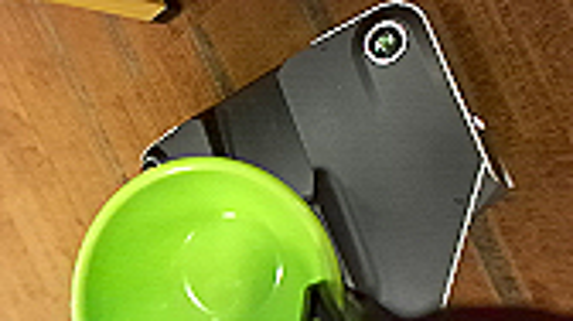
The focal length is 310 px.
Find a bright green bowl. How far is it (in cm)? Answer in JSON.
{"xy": [199, 244], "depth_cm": 17.4}
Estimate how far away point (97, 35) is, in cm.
107.3
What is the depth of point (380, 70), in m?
0.426
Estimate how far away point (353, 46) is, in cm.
44.1
